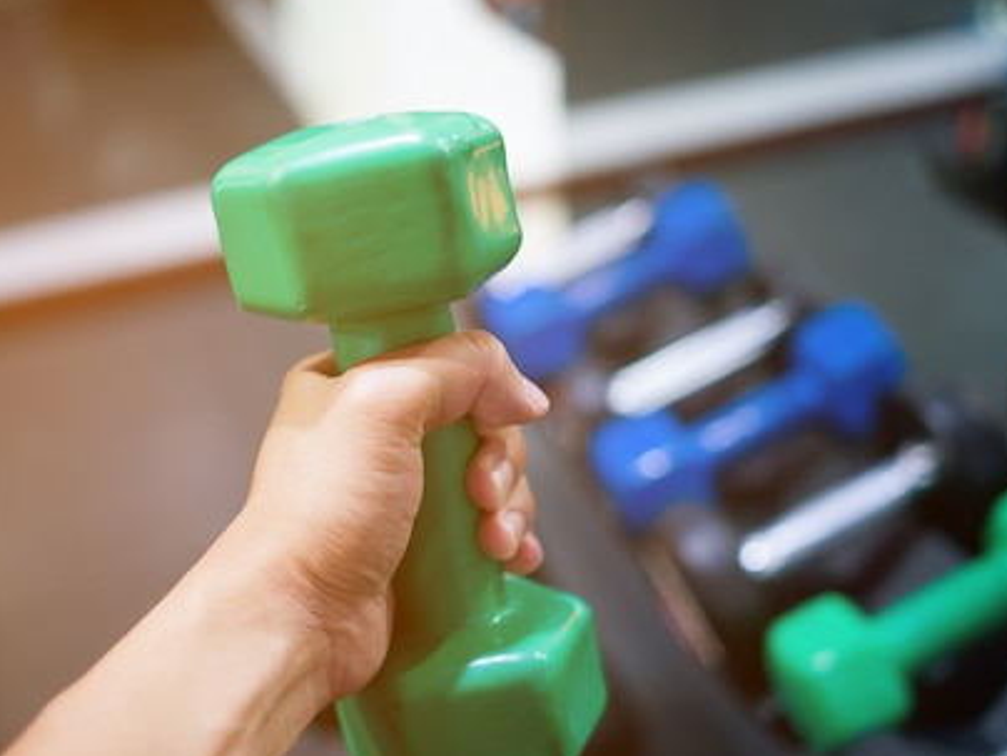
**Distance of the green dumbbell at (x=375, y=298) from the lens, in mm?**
Looks like 396 mm.

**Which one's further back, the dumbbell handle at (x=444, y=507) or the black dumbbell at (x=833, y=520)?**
The black dumbbell, I'd say.

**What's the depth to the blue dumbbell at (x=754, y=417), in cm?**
I'd say 92.6 cm.

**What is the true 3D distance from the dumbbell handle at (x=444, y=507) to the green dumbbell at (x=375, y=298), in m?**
Around 0.068 m.

